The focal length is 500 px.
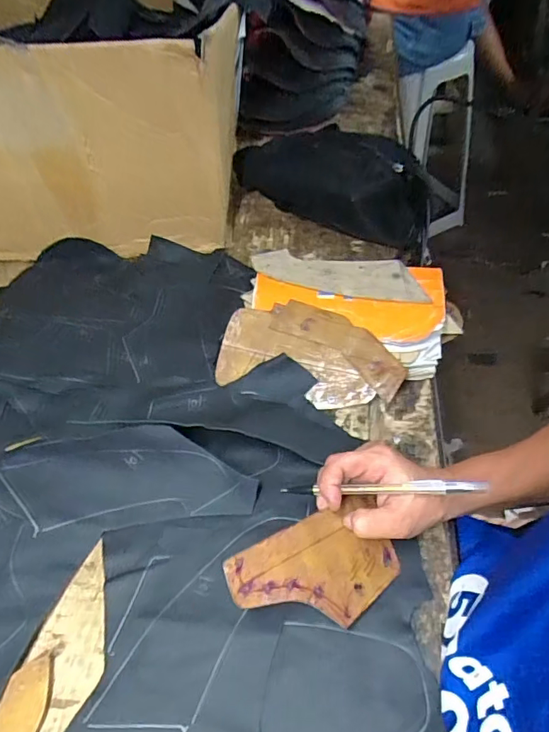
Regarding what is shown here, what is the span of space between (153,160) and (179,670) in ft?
1.65

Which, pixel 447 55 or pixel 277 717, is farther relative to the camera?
pixel 447 55

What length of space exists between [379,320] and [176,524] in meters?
0.28

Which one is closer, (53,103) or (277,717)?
(277,717)

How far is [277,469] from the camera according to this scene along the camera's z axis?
45.3 centimetres

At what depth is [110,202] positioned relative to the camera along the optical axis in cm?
60.2

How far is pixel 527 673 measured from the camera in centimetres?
25.3

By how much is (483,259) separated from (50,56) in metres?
1.53

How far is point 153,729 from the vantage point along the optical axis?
32.4cm

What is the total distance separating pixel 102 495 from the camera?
17.32 inches

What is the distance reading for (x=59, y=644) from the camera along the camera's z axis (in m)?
0.37

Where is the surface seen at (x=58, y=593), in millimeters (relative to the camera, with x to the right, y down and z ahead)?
(-174, 185, 394)

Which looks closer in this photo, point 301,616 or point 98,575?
point 301,616

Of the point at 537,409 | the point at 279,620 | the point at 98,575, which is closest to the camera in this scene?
the point at 279,620

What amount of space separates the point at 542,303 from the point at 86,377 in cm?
151.7

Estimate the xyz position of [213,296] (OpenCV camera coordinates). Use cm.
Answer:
(-7.1, -8.0, 59.7)

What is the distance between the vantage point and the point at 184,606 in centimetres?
37.7

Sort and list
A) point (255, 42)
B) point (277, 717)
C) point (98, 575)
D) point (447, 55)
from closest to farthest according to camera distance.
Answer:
point (277, 717), point (98, 575), point (255, 42), point (447, 55)

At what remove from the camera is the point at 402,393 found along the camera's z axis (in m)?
0.50

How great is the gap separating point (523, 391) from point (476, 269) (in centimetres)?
48.3

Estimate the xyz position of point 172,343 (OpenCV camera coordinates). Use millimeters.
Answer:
(-113, -24, 562)

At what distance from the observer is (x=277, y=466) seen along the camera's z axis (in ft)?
1.49

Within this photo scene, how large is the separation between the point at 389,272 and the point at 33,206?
1.361ft
